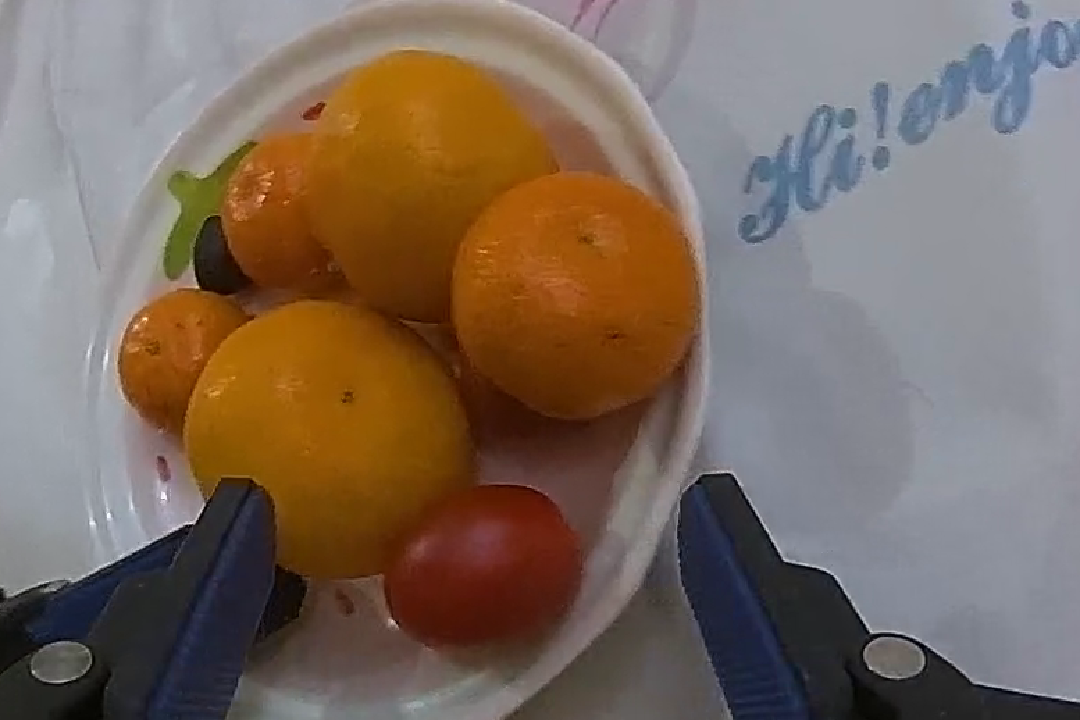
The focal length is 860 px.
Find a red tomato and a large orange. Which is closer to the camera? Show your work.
Red tomato: at (491, 566), depth ≈ 15.2 cm
Large orange: at (421, 139), depth ≈ 17.3 cm
Comparison: 15.2 < 17.3
Closer to the camera: red tomato
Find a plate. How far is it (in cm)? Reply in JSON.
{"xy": [337, 691], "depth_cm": 18.5}
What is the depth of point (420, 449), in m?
0.171
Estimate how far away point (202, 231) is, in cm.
24.9
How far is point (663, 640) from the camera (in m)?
0.161
